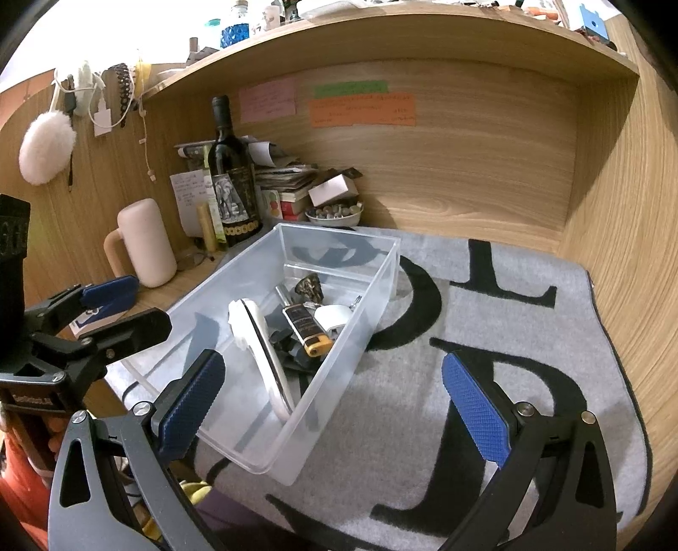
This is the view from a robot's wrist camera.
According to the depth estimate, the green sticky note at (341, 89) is 397 millimeters from the camera.
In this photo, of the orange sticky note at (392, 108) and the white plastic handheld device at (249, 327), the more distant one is the orange sticky note.
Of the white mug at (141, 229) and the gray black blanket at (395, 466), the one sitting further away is the white mug.
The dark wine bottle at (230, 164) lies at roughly 370 millimeters from the camera.
